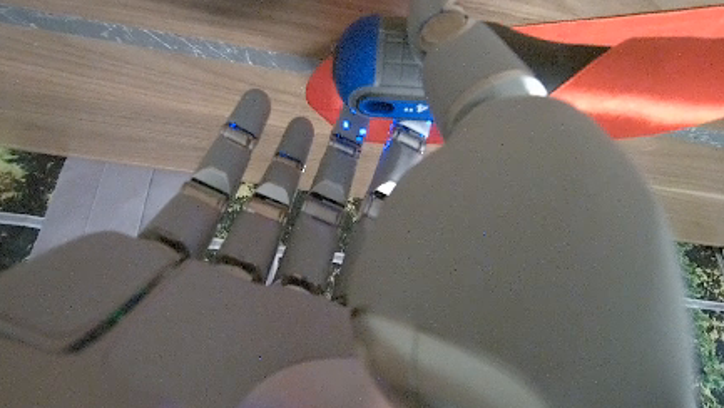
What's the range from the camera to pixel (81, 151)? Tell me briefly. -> Pixel (81, 151) sits 42.6 centimetres from the camera.
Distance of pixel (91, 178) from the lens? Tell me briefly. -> The estimated depth of pixel (91, 178) from the camera is 44.9 centimetres.
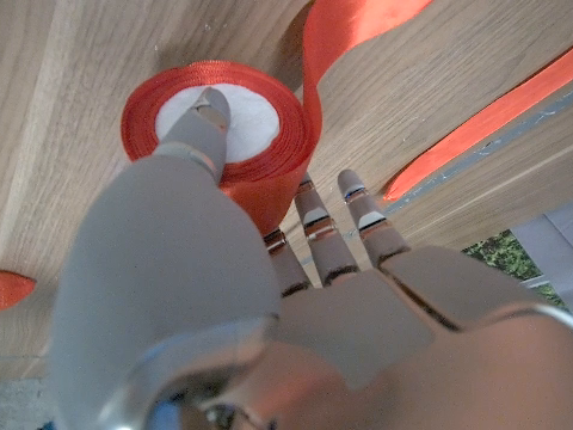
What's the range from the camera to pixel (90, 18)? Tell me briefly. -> Pixel (90, 18) sits 13.8 centimetres from the camera.
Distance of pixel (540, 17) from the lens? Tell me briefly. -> The estimated depth of pixel (540, 17) from the camera is 20.4 centimetres.
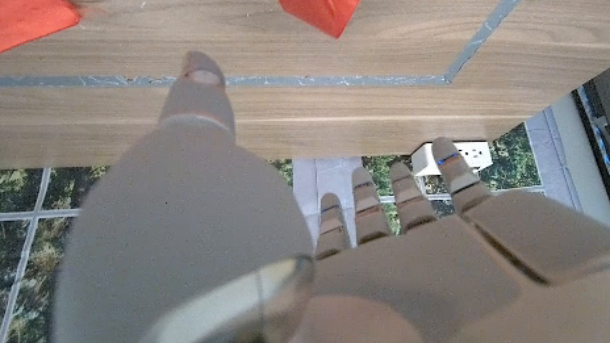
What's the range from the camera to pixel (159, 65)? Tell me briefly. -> Pixel (159, 65) sits 32.0 centimetres from the camera.
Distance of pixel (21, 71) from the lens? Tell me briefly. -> The estimated depth of pixel (21, 71) from the camera is 32.6 centimetres.
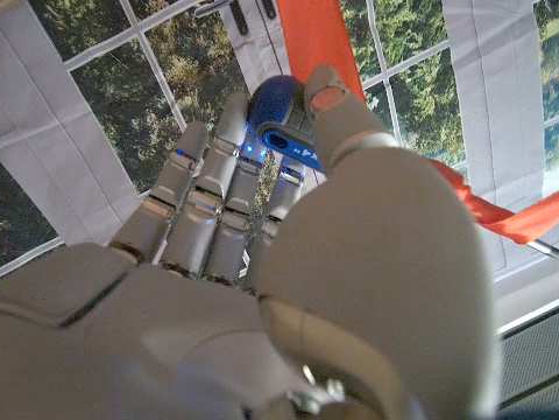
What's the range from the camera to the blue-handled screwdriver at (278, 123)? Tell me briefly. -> The blue-handled screwdriver at (278, 123) sits 12.3 centimetres from the camera.
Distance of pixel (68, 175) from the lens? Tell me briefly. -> The estimated depth of pixel (68, 175) from the camera is 38.7 centimetres.
